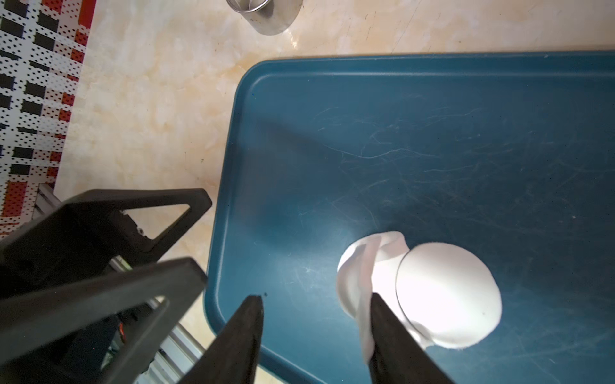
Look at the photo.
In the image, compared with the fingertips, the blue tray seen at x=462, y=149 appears higher.
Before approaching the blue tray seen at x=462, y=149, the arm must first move 108 mm to the right and 42 mm up.
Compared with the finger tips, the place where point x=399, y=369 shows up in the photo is lower.
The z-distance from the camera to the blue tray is 154 mm.
